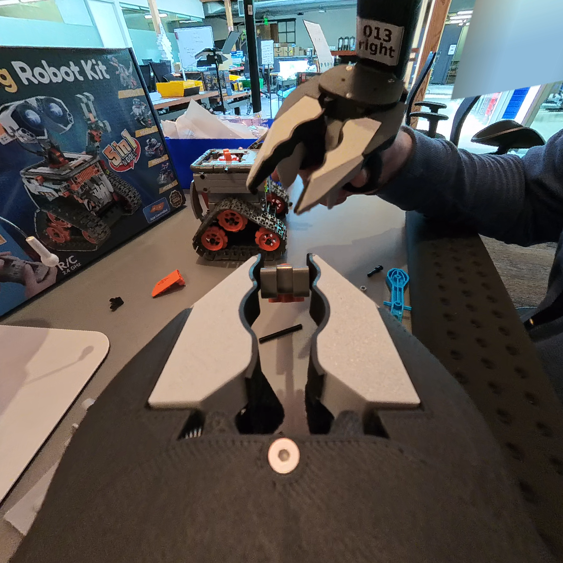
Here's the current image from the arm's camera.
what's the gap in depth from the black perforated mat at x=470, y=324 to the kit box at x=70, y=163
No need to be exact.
8 cm
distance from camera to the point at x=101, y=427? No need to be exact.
6 cm
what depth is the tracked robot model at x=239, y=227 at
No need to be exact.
33 cm
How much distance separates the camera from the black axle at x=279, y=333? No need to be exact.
25 cm
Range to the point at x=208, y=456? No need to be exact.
5 cm
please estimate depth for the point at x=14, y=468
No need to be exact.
17 cm
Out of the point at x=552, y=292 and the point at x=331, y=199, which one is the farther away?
The point at x=552, y=292
